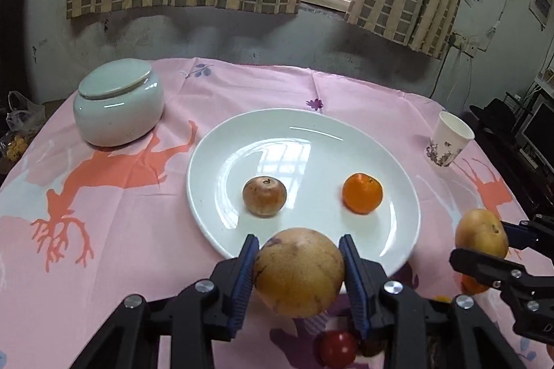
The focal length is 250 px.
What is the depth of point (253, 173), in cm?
27.3
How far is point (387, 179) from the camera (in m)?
0.305
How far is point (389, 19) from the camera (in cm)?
69.2
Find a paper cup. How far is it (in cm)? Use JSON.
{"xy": [448, 140], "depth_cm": 33.6}
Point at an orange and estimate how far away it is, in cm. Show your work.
Location: (362, 192)
Endpoints: (342, 185), (380, 203)
Size in the image = √((380 − 342)² + (203 − 185)²) = 42 px
Physical size ≈ 4.6 cm
Depth = focal length × physical size ÷ size in the image = 250 × 4.6 ÷ 42 = 27.4 cm
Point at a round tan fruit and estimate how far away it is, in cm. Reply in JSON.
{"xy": [299, 271], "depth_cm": 9.2}
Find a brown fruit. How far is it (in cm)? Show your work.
Location: (264, 196)
Endpoints: (242, 197), (287, 197)
Size in the image = 287 − 242 = 45 px
Physical size ≈ 4.2 cm
Depth = focal length × physical size ÷ size in the image = 250 × 4.2 ÷ 45 = 23.3 cm
